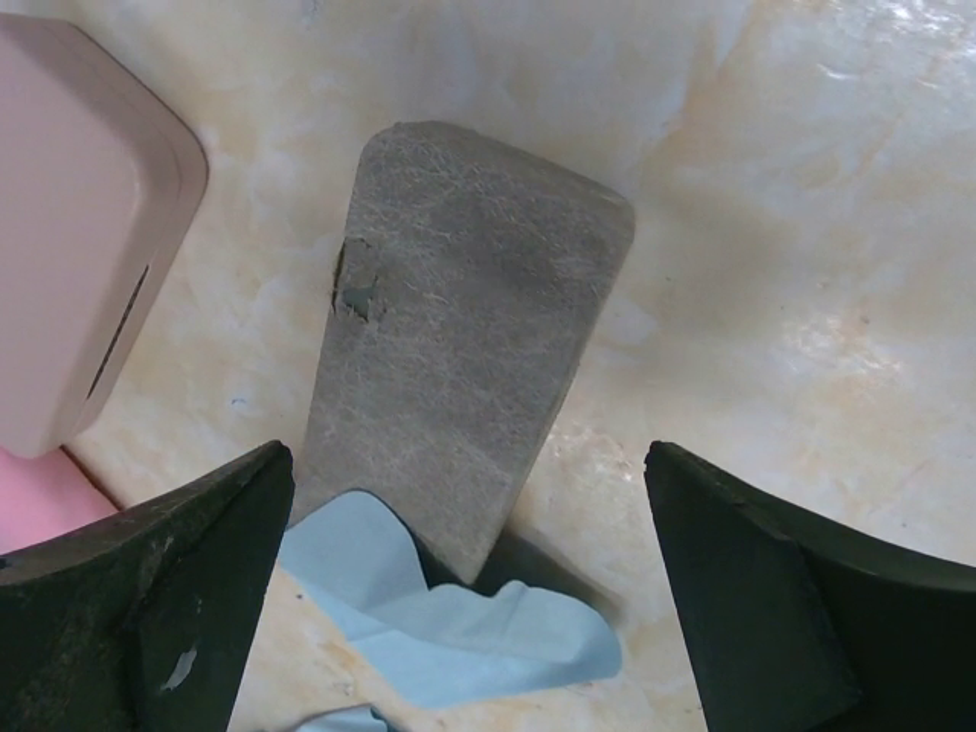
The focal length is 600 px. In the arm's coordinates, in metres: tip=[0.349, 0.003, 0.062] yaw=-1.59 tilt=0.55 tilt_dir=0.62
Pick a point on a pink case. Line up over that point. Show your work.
Pink case: at (102, 171)
Where the gripper would land: (489, 428)
Gap right in the picture ≈ -0.116 m
Gap up in the picture ≈ 0.060 m
Picture right, in the arm's axes = (cos(yaw), sin(yaw)) = (cos(-1.59), sin(-1.59)) = (-0.019, -1.000)
Picture up, in the arm's axes = (-sin(yaw), cos(yaw)) = (1.000, -0.019)
Move = gap right × picture right + gap up × picture up = -0.116 × (-0.019, -1.000) + 0.060 × (1.000, -0.019) = (0.062, 0.115) m
Target = tip + move = (0.349, 0.003) + (0.062, 0.115) = (0.411, 0.118) m
Length of the move = √(0.062² + 0.115²) = 0.131 m
Lined up to begin with (within 0.02 m)? 0.131 ≥ 0.02, so no
